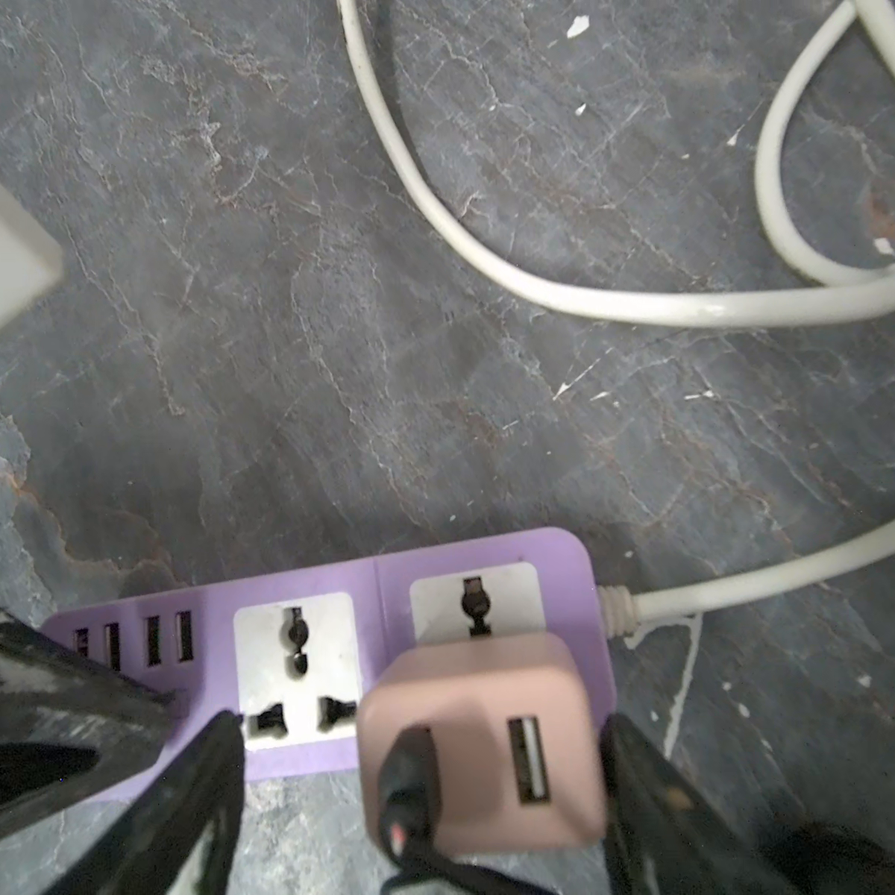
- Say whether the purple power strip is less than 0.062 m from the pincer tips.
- Yes.
